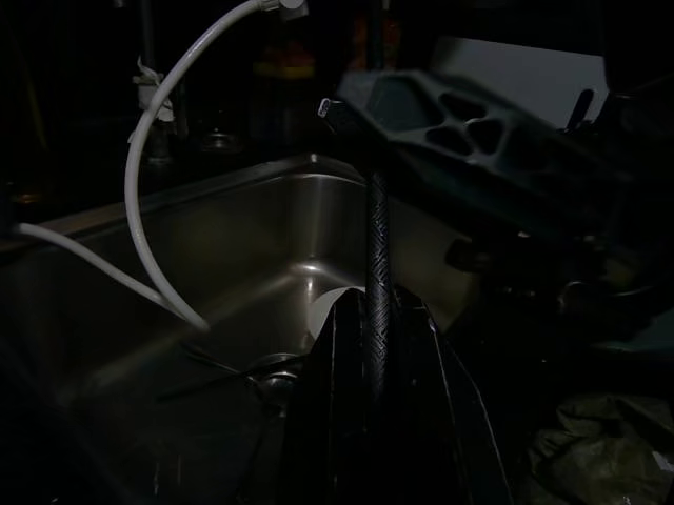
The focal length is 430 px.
- the thin black utensil handle at <378, 243> distance to camera: 3.7 inches
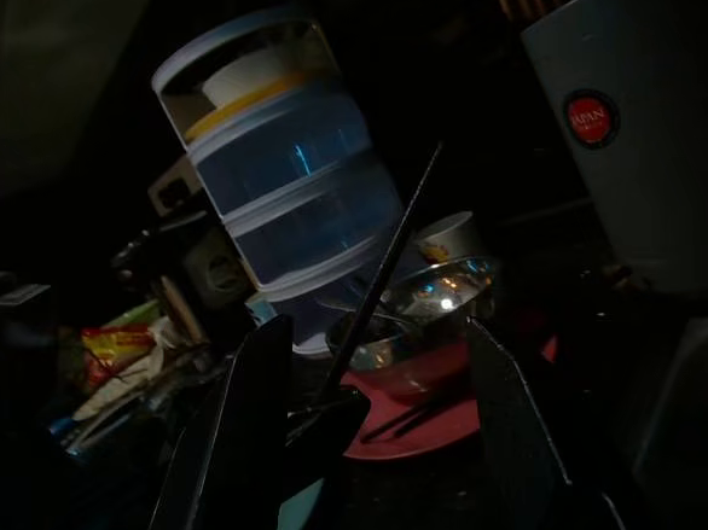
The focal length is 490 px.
- the surface at <177, 182> distance to camera: 42.3 inches
